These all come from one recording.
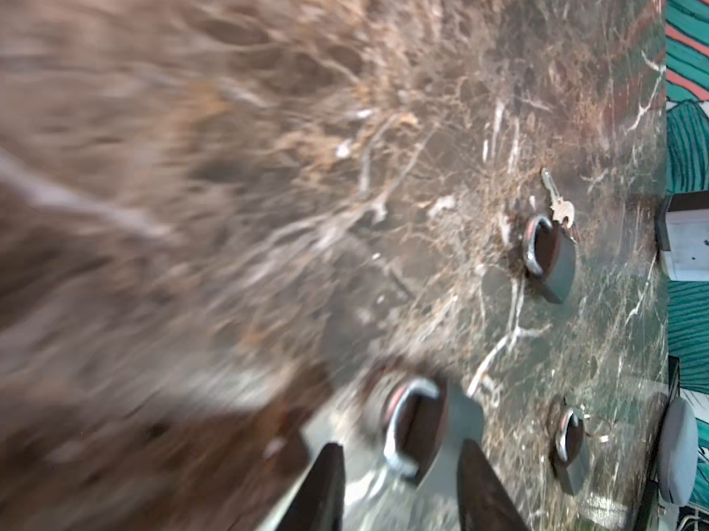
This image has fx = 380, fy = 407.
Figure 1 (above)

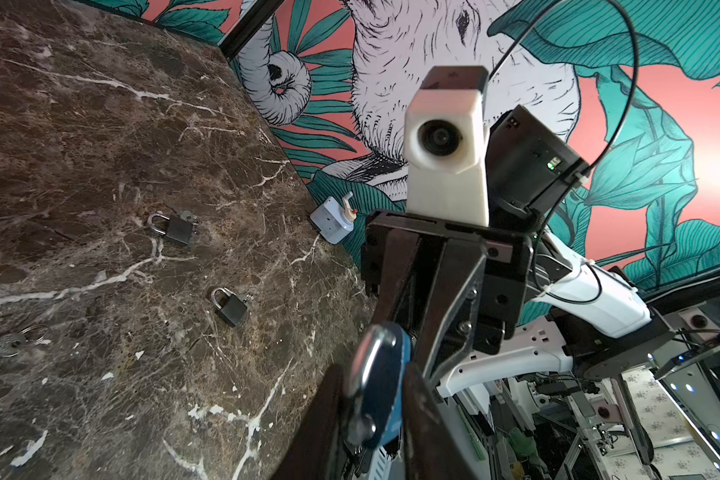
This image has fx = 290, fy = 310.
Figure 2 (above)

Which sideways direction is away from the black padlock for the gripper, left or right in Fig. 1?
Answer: Left
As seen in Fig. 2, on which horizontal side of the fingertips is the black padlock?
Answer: Left
